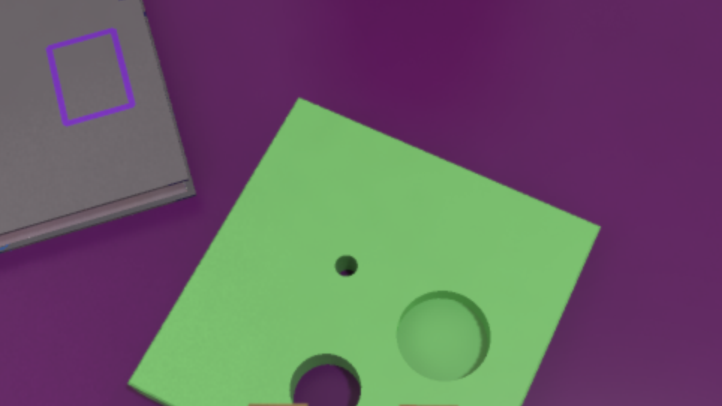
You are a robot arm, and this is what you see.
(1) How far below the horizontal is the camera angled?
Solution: 65 degrees.
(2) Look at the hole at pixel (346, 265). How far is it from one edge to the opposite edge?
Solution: 0.6 centimeters.
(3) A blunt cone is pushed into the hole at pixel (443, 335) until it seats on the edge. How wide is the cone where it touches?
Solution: 2.2 centimeters.
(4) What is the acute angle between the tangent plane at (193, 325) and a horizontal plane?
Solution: 0 degrees.
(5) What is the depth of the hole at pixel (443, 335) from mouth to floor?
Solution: 0.6 centimeters.
